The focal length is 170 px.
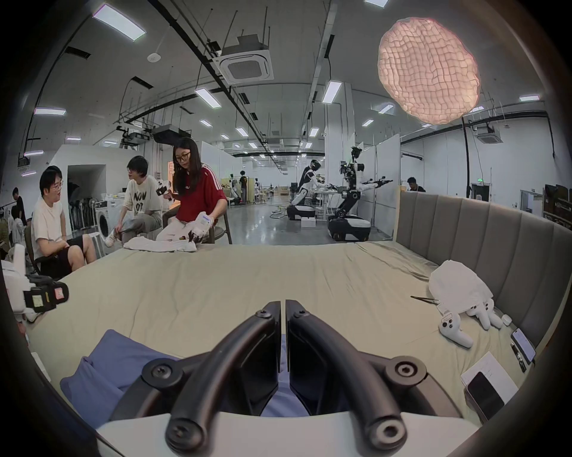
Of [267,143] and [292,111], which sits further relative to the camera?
[267,143]

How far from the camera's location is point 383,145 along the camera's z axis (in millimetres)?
2525

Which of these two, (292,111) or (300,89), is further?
(292,111)

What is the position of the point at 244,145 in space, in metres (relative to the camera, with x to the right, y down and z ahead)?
(-1.956, -3.890, 7.095)

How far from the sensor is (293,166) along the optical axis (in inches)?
278.78

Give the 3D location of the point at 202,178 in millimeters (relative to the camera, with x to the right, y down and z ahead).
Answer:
(-647, -387, 1169)

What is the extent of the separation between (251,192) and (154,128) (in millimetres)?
5172

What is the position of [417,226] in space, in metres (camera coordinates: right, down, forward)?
(0.736, -0.014, 0.765)

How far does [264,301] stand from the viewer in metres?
0.486

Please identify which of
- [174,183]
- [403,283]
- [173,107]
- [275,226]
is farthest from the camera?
[173,107]

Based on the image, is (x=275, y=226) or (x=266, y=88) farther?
(x=266, y=88)

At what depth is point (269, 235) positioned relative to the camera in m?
3.033

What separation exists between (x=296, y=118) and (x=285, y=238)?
6.214m

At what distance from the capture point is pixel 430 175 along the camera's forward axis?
17.198 ft

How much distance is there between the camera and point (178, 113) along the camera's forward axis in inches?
193.38

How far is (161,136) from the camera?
15.593 ft

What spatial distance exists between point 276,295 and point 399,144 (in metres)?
2.758

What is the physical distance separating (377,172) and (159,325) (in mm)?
3630

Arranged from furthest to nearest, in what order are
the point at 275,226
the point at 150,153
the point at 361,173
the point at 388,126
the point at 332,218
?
the point at 388,126, the point at 150,153, the point at 275,226, the point at 332,218, the point at 361,173

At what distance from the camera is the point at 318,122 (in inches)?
230.89

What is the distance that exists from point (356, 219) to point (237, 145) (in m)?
6.793

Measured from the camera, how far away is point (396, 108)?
4881mm

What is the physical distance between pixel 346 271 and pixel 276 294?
320 millimetres
